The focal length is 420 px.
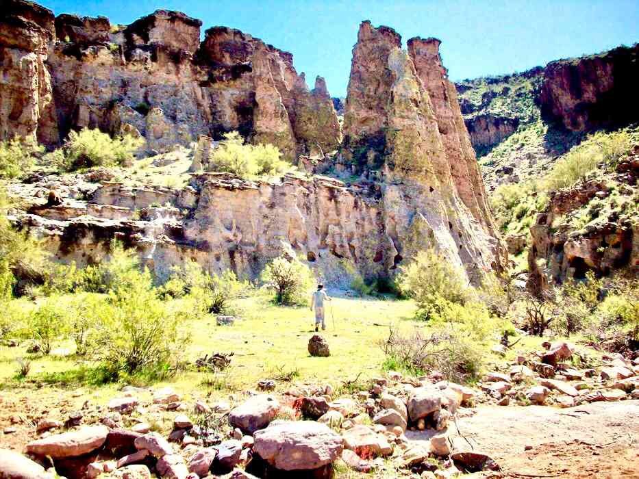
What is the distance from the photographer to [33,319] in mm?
8836

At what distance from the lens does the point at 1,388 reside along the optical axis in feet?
21.1

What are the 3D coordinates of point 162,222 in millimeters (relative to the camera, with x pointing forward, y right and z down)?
(21750, -8105, -867)

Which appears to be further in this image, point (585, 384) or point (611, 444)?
point (585, 384)

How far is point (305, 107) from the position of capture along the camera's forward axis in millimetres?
36594

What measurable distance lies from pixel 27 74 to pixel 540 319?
104ft

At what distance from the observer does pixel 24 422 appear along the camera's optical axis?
5285 mm

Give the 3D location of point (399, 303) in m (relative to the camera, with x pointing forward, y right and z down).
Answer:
(23.84, 4.54, 3.63)

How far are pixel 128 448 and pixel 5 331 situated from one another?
6.01 meters

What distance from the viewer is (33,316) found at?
891cm

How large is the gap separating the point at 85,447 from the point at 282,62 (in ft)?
136

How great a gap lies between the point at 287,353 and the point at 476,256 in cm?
2379

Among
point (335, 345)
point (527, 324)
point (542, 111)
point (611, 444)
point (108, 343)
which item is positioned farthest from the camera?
point (542, 111)

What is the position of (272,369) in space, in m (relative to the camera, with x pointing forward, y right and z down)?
(8.17, -0.92, 2.53)

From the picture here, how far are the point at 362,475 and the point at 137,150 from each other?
29.7 metres

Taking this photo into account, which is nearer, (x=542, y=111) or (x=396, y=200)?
(x=396, y=200)

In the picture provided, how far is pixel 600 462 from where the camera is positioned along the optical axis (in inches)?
210

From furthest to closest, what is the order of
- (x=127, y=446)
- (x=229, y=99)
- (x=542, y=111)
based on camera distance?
(x=542, y=111)
(x=229, y=99)
(x=127, y=446)

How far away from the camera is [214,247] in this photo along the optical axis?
22641mm

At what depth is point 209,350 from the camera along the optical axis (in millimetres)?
10094

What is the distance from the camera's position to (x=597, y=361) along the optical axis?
35.4ft

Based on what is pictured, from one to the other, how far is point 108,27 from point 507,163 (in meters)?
50.8

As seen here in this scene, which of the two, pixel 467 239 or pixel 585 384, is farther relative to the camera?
pixel 467 239
